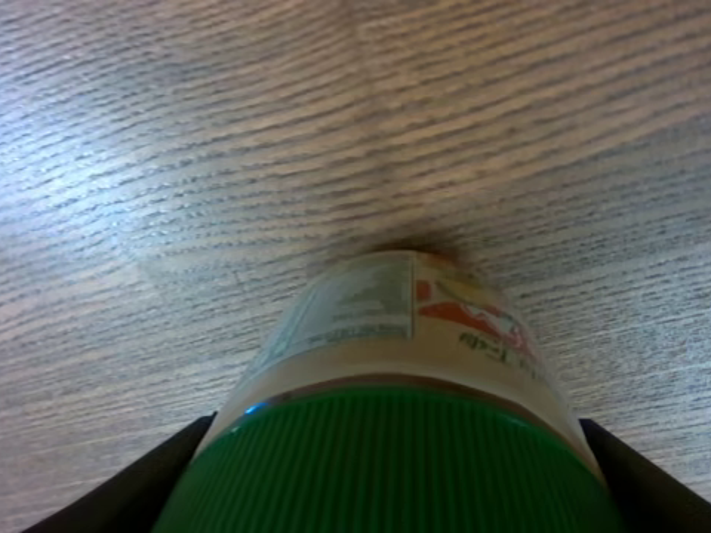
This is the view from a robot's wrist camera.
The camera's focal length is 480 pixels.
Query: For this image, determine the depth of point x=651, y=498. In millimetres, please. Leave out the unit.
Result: 62
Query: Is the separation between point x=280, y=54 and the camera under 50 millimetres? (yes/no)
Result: no
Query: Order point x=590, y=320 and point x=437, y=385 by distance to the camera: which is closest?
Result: point x=437, y=385
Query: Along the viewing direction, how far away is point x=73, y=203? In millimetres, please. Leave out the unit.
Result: 134
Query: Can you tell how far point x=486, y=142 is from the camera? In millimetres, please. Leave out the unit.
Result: 114
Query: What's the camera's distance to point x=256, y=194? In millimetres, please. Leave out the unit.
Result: 126
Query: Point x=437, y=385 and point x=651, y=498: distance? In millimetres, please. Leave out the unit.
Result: 33
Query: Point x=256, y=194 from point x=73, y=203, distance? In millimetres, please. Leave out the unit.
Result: 50
